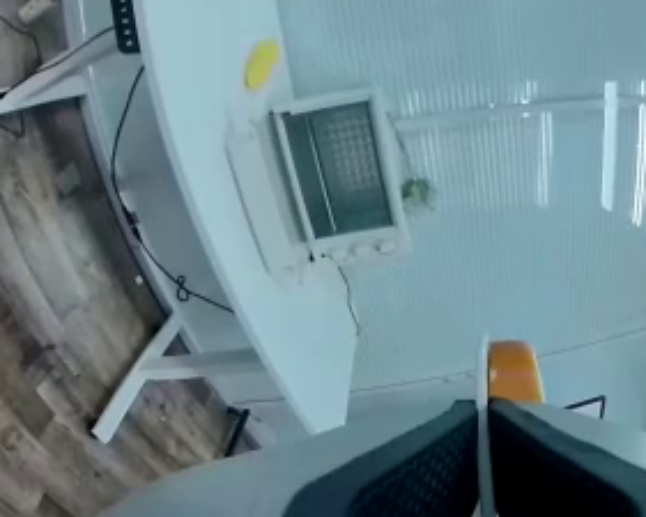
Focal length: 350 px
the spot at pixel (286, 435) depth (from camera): 1732 mm
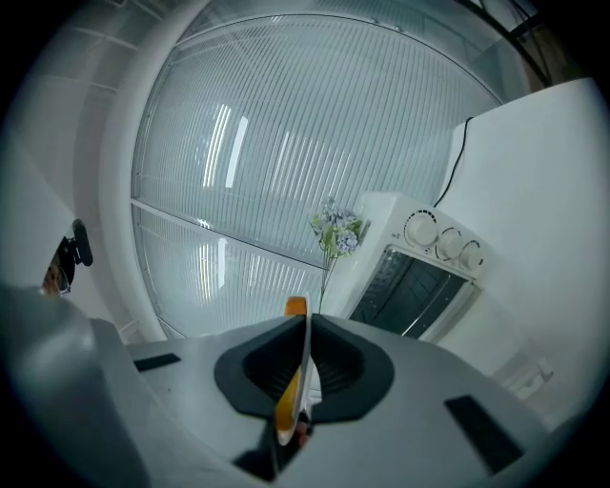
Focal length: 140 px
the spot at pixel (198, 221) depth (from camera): 548 mm
